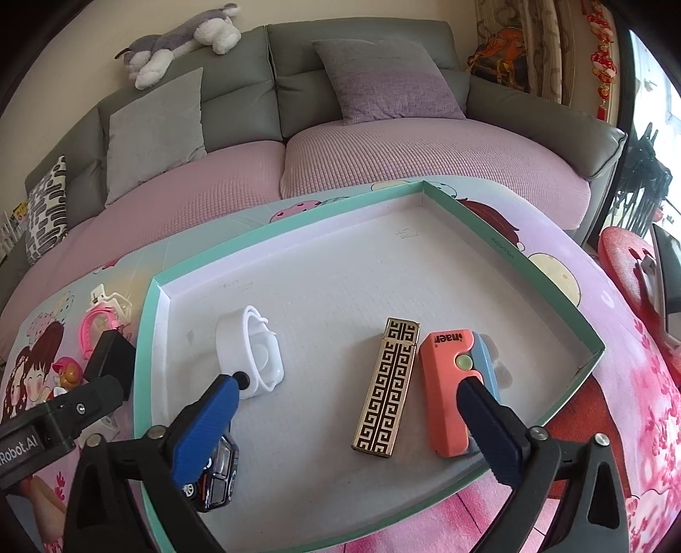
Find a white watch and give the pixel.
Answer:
[251, 353]

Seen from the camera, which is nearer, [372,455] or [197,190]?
[372,455]

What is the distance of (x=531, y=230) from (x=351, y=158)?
1.038ft

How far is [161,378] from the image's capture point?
15.9cm

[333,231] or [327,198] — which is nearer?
[333,231]

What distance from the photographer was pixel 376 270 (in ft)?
0.68

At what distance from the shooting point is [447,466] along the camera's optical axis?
111mm

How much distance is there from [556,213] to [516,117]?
16.26 inches

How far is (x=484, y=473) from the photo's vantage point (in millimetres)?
85

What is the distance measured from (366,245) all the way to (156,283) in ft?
0.66

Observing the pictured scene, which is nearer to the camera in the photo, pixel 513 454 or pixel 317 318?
pixel 513 454

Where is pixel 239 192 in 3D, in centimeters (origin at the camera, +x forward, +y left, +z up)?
(39.7, 18.1, 18.5)

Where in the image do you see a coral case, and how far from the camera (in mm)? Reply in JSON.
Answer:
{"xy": [442, 391], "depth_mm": 119}

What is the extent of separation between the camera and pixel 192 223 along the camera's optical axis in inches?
14.15

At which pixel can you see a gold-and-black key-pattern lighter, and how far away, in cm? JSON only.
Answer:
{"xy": [385, 385], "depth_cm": 13.1}

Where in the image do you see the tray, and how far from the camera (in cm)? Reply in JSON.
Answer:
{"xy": [157, 306], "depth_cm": 19.1}

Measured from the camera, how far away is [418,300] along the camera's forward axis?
0.601 ft

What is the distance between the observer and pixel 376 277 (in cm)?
20.3

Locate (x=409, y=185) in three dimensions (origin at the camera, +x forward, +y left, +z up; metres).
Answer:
(0.240, -0.065, 0.116)

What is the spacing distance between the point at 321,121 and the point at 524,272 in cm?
80.4

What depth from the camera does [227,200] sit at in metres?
0.38
